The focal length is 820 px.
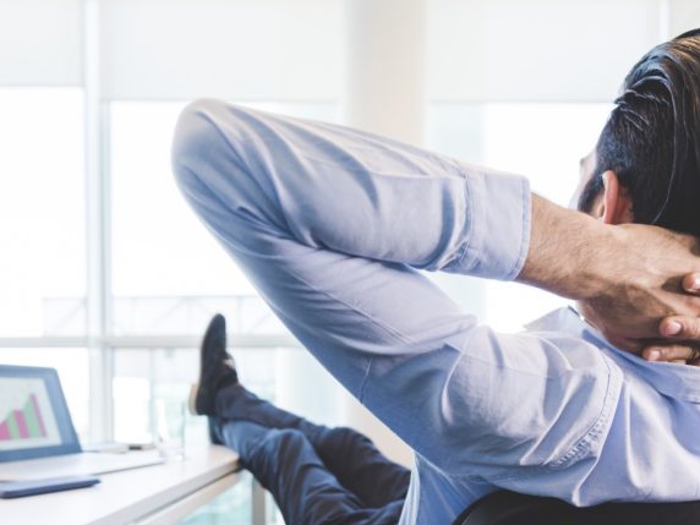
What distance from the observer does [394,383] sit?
679 millimetres

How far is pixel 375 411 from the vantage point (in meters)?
0.72

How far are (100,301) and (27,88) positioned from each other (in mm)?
1084

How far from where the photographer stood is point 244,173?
579 millimetres

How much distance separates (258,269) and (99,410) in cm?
352

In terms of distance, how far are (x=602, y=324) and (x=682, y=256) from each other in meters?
0.10

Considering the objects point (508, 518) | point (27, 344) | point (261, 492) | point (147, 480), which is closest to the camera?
point (508, 518)

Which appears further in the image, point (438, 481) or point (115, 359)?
point (115, 359)

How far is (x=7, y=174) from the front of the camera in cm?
391

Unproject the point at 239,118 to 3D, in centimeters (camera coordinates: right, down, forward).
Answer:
(-8, -10, 59)

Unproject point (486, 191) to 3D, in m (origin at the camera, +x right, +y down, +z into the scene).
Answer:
(0.11, -0.06, 0.64)

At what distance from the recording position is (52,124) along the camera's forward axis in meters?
3.94

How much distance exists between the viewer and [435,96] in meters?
3.95

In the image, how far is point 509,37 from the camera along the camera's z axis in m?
3.97

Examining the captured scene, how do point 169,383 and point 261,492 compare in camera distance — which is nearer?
point 261,492

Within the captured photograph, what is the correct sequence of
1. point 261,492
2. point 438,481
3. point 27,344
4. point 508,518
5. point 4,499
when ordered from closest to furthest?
point 508,518
point 438,481
point 4,499
point 261,492
point 27,344

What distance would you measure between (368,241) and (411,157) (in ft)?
0.24

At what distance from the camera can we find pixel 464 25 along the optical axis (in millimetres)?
3973

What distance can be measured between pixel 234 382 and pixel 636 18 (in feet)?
9.12

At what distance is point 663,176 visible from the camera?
2.60 ft

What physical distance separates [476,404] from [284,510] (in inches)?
36.2

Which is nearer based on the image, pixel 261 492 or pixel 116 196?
pixel 261 492

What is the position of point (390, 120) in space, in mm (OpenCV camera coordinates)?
(166, -575, 3339)
